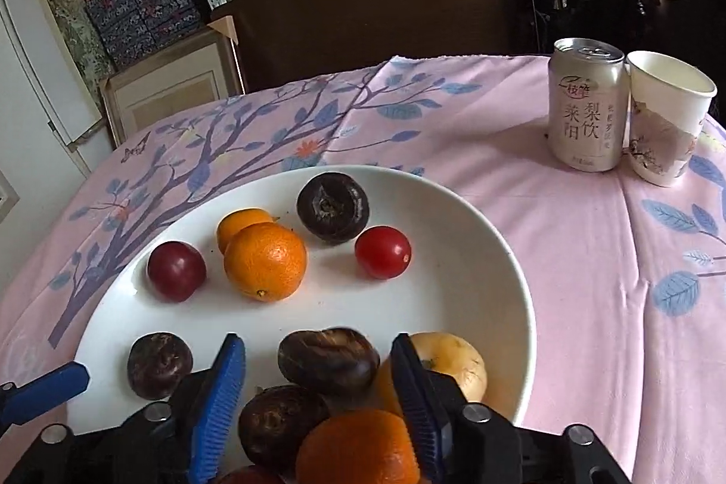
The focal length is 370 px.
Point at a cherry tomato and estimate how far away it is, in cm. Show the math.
Pixel: (381, 248)
Edges: (363, 232), (403, 271)
Size in the image = sqrt((403 - 363)**2 + (271 - 232)**2) = 56 px
Physical size ~ 3.0 cm
Depth = focal length * physical size / size in the image = 370 * 3.0 / 56 = 19.8 cm
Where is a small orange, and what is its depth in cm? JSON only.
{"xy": [354, 461], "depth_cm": 10.1}
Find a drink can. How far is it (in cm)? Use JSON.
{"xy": [586, 71], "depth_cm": 17.0}
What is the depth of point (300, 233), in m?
0.25
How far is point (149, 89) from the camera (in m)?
1.13
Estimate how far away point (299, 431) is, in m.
0.13
